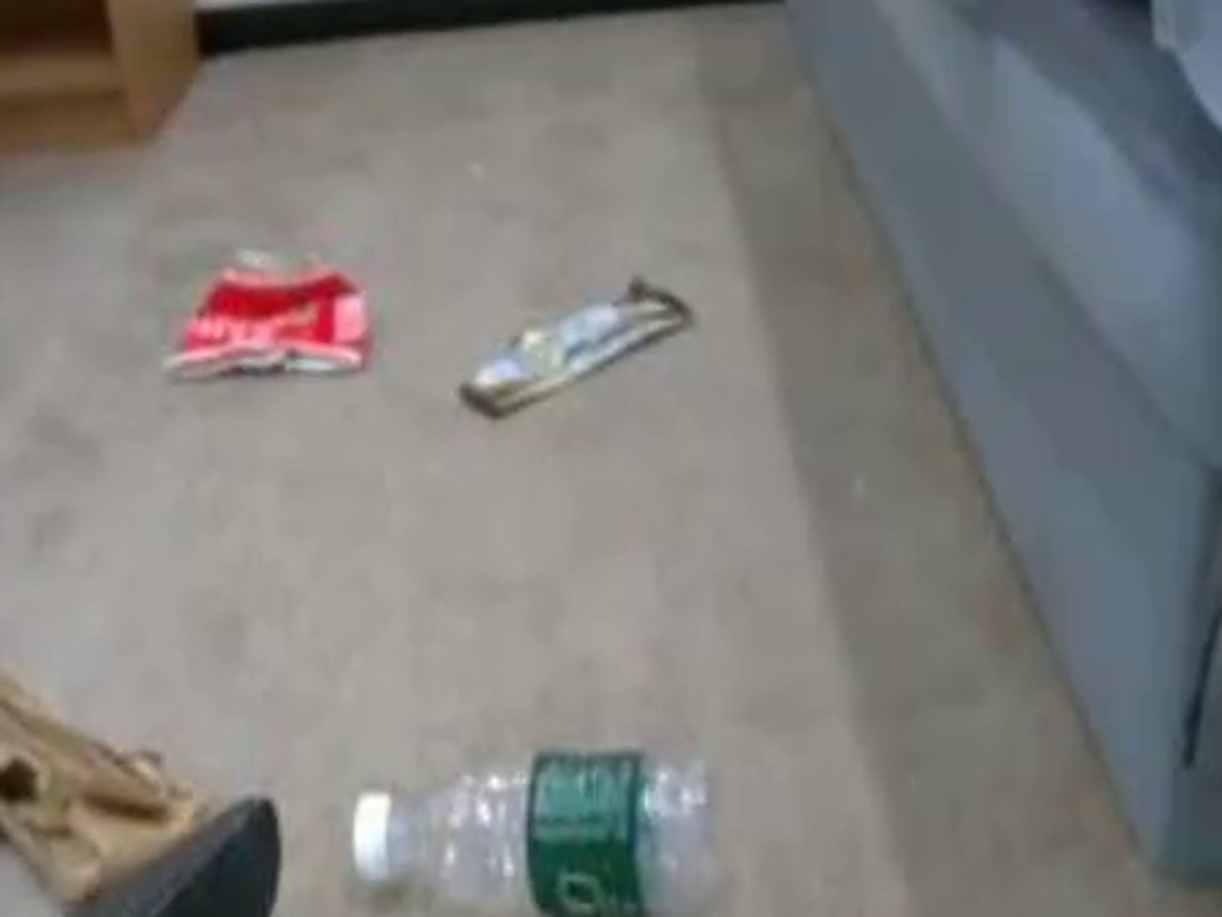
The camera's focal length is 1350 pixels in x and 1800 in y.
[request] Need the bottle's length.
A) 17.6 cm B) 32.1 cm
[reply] A
